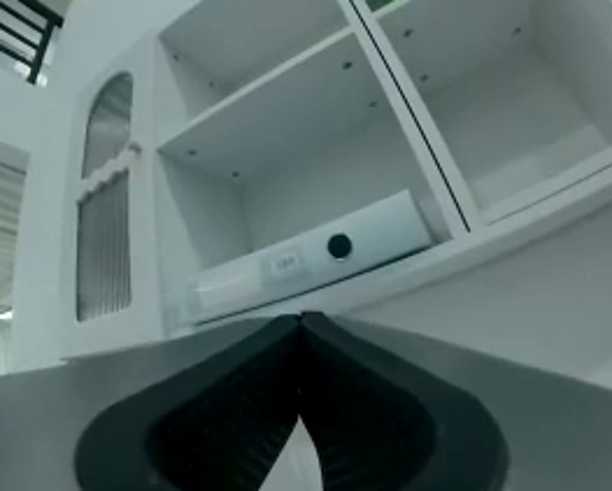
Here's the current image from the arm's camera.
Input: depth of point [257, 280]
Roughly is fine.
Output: Approximately 40cm.
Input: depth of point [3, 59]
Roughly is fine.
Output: Approximately 163cm.
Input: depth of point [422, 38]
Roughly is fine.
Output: Approximately 45cm.
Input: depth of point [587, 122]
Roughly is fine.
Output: Approximately 45cm.
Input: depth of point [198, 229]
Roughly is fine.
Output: Approximately 60cm.
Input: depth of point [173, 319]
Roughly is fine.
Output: Approximately 49cm.
